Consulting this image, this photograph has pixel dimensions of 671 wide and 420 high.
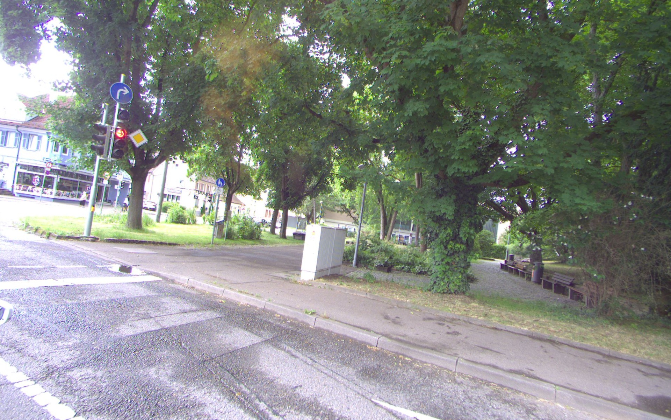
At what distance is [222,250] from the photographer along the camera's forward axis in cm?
1453

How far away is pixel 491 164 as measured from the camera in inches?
322

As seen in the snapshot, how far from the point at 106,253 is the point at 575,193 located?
10531 millimetres

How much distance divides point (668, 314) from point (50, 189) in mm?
48288

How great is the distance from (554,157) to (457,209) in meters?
2.46

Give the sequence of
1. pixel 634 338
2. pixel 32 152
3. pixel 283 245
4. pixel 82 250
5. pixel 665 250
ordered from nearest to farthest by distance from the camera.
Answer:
1. pixel 634 338
2. pixel 665 250
3. pixel 82 250
4. pixel 283 245
5. pixel 32 152

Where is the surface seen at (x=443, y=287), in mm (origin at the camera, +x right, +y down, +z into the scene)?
(2624, 1612, 8476)

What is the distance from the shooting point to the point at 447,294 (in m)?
8.43

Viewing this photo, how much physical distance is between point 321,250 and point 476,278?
10.2 meters

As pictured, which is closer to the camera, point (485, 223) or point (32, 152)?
point (485, 223)

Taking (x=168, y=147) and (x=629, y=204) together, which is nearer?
(x=629, y=204)

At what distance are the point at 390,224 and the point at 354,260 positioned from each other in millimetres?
28970

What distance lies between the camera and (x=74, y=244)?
943 centimetres

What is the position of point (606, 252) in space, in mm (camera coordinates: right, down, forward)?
(5821, 689, 7461)

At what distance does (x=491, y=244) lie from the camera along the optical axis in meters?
42.9

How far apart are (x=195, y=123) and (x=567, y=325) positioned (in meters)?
14.8

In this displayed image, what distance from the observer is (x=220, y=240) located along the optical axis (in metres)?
17.2

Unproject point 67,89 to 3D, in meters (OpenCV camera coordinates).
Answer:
(-11.22, -5.21, 14.36)

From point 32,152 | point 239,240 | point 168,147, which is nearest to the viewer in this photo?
point 168,147

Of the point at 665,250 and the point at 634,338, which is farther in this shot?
the point at 665,250

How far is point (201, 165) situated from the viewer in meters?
26.4

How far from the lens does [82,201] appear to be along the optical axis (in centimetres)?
3518

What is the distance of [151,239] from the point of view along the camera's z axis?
1260 centimetres
